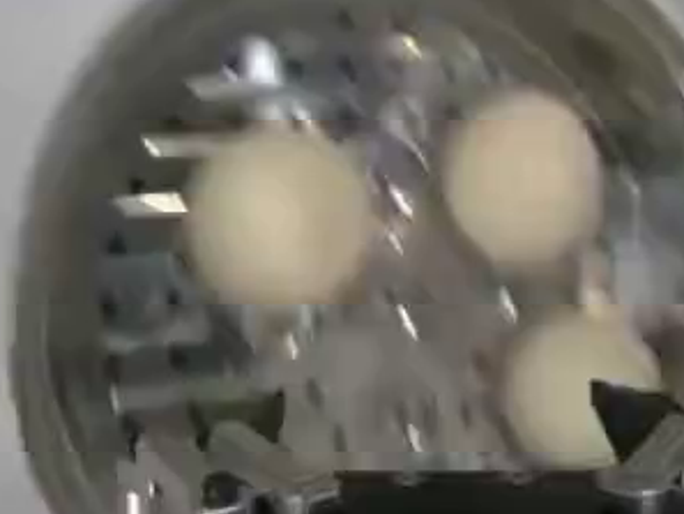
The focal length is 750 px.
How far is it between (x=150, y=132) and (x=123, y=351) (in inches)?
3.36

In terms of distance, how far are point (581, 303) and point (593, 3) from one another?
0.140 meters

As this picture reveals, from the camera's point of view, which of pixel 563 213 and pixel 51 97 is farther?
pixel 51 97

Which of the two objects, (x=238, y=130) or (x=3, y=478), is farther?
(x=3, y=478)

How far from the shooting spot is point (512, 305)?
0.349 metres

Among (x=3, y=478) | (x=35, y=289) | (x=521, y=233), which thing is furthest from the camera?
(x=3, y=478)

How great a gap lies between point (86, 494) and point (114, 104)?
13.9 centimetres

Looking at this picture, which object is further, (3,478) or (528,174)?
(3,478)

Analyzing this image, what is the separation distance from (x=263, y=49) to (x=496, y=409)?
190 mm

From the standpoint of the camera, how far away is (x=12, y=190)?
1.399 ft

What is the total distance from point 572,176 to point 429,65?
84 millimetres

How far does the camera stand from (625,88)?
32.2 cm

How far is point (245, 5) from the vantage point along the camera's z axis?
304 mm

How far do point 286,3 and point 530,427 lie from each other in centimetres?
21.2

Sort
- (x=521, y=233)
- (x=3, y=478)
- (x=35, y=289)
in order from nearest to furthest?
(x=35, y=289) → (x=521, y=233) → (x=3, y=478)

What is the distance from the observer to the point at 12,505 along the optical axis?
421 millimetres

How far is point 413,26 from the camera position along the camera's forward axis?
13.17 inches

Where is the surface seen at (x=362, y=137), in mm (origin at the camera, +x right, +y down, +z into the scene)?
(10, -53, 329)

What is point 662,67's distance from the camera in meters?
0.298

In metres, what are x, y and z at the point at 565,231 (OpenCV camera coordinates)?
(0.095, -0.011, 0.311)

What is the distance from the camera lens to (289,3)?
31.7cm

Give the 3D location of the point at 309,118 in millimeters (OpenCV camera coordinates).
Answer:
(-13, -59, 321)

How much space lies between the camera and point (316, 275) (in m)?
0.291
